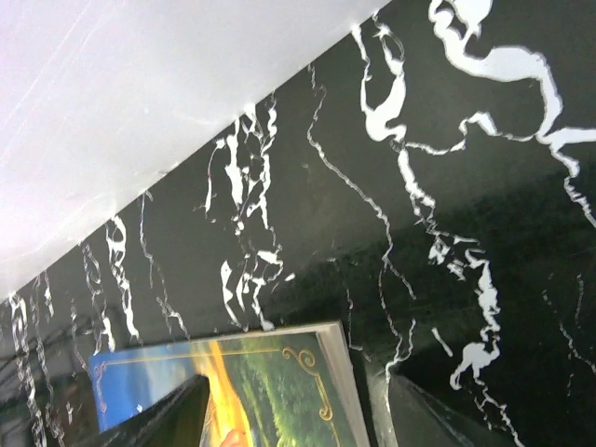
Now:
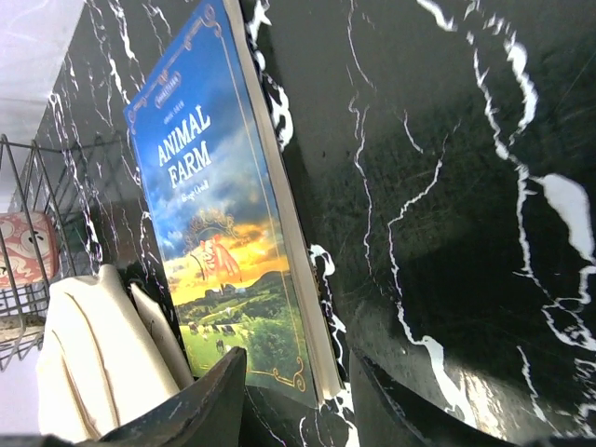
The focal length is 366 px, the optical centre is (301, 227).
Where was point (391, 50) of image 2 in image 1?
out of view
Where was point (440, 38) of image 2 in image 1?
out of view
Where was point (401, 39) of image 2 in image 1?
out of view
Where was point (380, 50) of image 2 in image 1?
out of view
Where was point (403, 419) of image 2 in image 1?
on the gripper
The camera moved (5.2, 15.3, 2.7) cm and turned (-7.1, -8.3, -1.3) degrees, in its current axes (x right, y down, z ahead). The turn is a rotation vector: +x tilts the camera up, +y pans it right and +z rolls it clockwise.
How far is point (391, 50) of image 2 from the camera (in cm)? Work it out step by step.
Match in image 1: out of view, so can't triangulate
Depth ≈ 12.8 cm
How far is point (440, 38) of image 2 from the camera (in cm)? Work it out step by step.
Match in image 1: out of view, so can't triangulate
Depth ≈ 11.5 cm
